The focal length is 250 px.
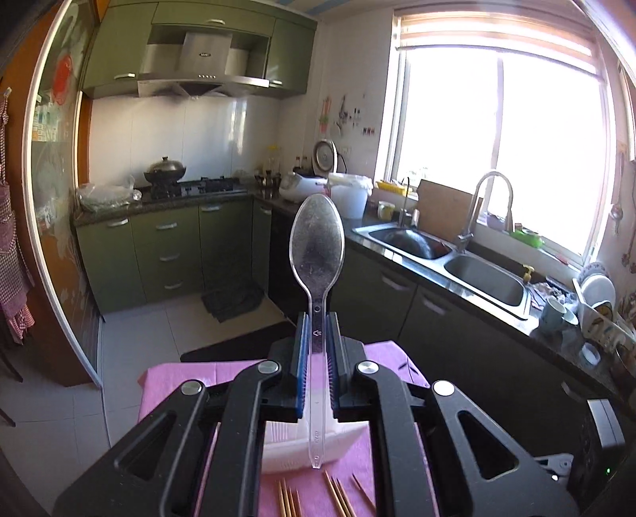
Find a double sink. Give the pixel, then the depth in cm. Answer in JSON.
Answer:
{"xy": [457, 261], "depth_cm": 94.9}

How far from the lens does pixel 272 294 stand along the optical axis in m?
1.711

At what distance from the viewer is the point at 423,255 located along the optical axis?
38.25 inches

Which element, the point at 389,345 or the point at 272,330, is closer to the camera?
the point at 389,345

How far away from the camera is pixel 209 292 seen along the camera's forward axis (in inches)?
69.63

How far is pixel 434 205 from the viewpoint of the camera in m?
1.181

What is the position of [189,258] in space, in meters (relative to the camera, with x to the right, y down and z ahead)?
(-0.865, -0.013, 1.527)

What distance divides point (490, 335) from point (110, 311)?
82.91 inches

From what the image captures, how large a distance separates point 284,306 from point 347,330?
0.591 meters

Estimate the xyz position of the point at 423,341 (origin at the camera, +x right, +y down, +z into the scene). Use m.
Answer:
(0.390, 0.292, 0.786)

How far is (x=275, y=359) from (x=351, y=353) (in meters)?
0.029

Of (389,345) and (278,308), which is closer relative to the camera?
(389,345)

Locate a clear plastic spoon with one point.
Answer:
(317, 246)

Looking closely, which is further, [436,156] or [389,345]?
[436,156]

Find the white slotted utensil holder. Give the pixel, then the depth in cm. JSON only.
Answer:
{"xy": [286, 449], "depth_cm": 20.3}

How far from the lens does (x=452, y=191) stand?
1119 millimetres

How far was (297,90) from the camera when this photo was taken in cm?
161.6

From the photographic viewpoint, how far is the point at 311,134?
1.781m

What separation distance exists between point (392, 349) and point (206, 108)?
209.6 cm

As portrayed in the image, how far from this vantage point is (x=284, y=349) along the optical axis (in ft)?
0.305
